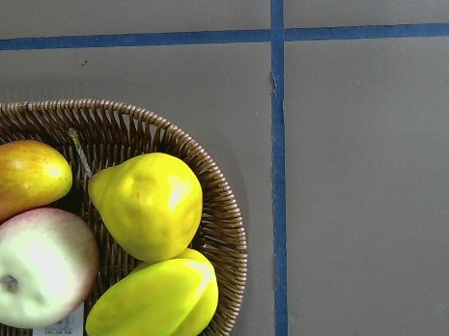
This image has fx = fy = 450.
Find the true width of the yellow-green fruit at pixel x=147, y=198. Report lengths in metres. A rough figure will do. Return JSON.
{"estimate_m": 0.07}
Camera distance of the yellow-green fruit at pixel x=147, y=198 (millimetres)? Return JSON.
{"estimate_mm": 285}
